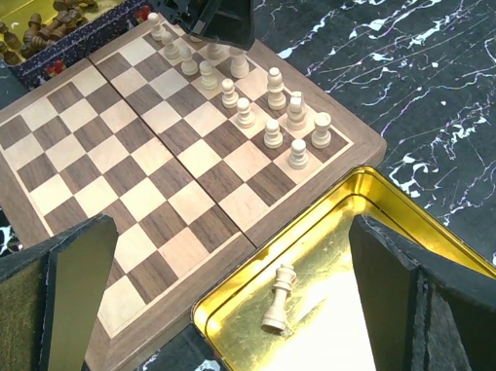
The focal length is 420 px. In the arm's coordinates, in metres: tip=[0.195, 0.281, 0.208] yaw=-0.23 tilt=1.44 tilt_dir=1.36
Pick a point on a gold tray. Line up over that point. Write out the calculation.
Gold tray: pixel (284, 367)
Where the gripper would land: (274, 335)
Gap right in the picture ≈ 0.005 m
Gap up in the picture ≈ -0.021 m
Picture right, in the arm's axes = (cos(yaw), sin(yaw)) = (cos(-0.23), sin(-0.23)) = (0.974, -0.228)
Picture up, in the arm's axes = (-sin(yaw), cos(yaw)) = (0.228, 0.974)
Move = gap right × picture right + gap up × picture up = 0.005 × (0.974, -0.228) + (-0.021) × (0.228, 0.974) = (0.000, -0.022) m
Goal = tip + move = (0.195, 0.281) + (0.000, -0.022) = (0.195, 0.259) m
Distance to move = √(0.000² + (-0.022)²) = 0.022 m
Lined up before moving (within 0.02 m)? 0.022 ≥ 0.02, so no
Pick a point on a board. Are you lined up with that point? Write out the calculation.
Board: pixel (121, 143)
Where the gripper would land: (274, 335)
Gap right in the picture ≈ -0.131 m
Gap up in the picture ≈ 0.164 m
Picture right, in the arm's axes = (cos(yaw), sin(yaw)) = (cos(-0.23), sin(-0.23)) = (0.974, -0.228)
Picture up, in the arm's axes = (-sin(yaw), cos(yaw)) = (0.228, 0.974)
Move = gap right × picture right + gap up × picture up = -0.131 × (0.974, -0.228) + 0.164 × (0.228, 0.974) = (-0.090, 0.190) m
Goal = tip + move = (0.195, 0.281) + (-0.090, 0.190) = (0.105, 0.471) m
Distance to move = √((-0.090)² + 0.190²) = 0.210 m
Lined up (within 0.02 m)? 0.210 ≥ 0.02, so no
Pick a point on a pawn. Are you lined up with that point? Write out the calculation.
Pawn: pixel (229, 92)
Where the gripper would land: (274, 335)
Gap right in the picture ≈ -0.031 m
Gap up in the picture ≈ 0.201 m
Picture right, in the arm's axes = (cos(yaw), sin(yaw)) = (cos(-0.23), sin(-0.23)) = (0.974, -0.228)
Picture up, in the arm's axes = (-sin(yaw), cos(yaw)) = (0.228, 0.974)
Move = gap right × picture right + gap up × picture up = -0.031 × (0.974, -0.228) + 0.201 × (0.228, 0.974) = (0.016, 0.203) m
Goal = tip + move = (0.195, 0.281) + (0.016, 0.203) = (0.211, 0.484) m
Distance to move = √(0.016² + 0.203²) = 0.204 m
Lined up (within 0.02 m)? 0.204 ≥ 0.02, so no
